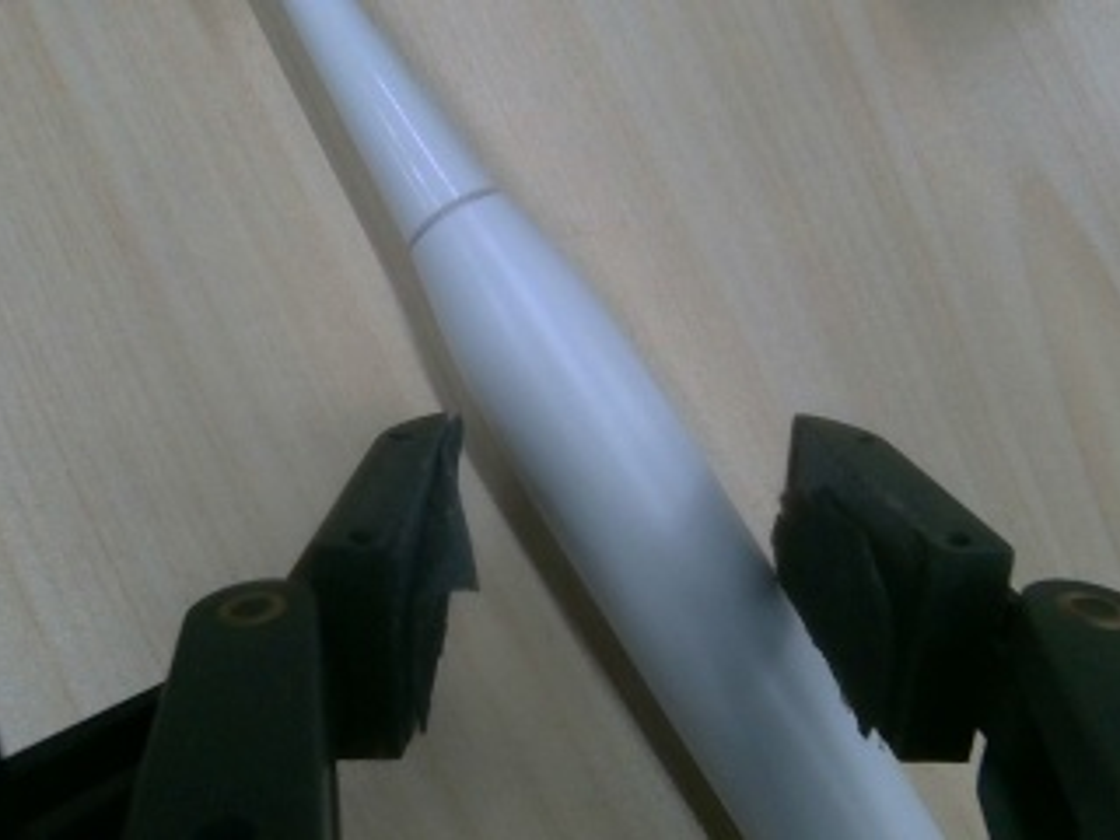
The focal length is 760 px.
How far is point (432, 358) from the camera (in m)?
0.127
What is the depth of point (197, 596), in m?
0.120
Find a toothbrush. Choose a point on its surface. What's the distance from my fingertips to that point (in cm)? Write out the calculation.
Where the fingertips would meet: pixel (611, 463), depth ≈ 11.2 cm
Toothbrush: pixel (610, 467), depth ≈ 11.2 cm
Ahead = object depth − fingertip depth = 11.2 − 11.2 = 0.0 cm
Right of the fingertips ≈ 0.0 cm
Down from the fingertips ≈ 0.0 cm
Total distance = √(ahead² + right² + down²) = √(0.0² + 0.0² + 0.0²) = 0.0 cm
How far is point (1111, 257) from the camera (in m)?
0.148
